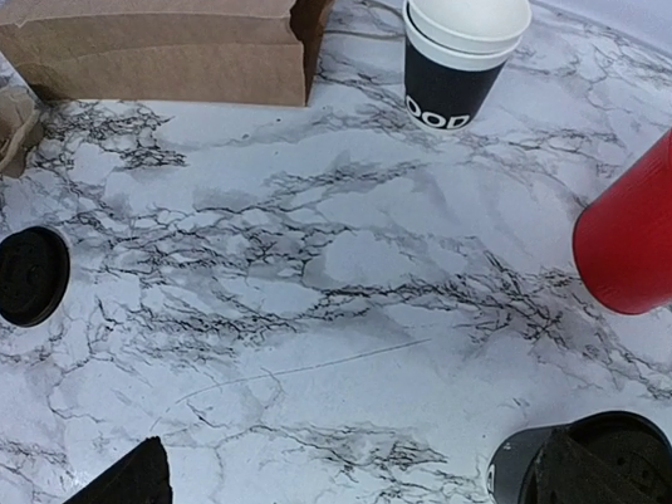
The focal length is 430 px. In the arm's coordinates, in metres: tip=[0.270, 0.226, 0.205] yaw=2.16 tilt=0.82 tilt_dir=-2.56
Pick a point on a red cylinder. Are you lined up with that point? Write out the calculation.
Red cylinder: at (652, 243)
Where the gripper would land if it went straight down: (349, 430)
Offset right in the image ≈ 0.191 m
Offset up in the image ≈ 0.099 m
Image right, in the arm's axes = (cos(yaw), sin(yaw)) = (cos(2.16), sin(2.16)) = (-0.556, 0.831)
Image up, in the arm's axes = (-sin(yaw), cos(yaw)) = (-0.831, -0.556)
Move = offset right * image right + offset up * image up = 0.191 * (-0.556, 0.831) + 0.099 * (-0.831, -0.556) = (-0.188, 0.104) m
Goal = tip + move = (0.270, 0.226) + (-0.188, 0.104) = (0.082, 0.330) m
Distance to move = sqrt((-0.188)^2 + 0.104^2) = 0.215 m
Lined up (within 0.02 m)? 0.215 >= 0.02, so no
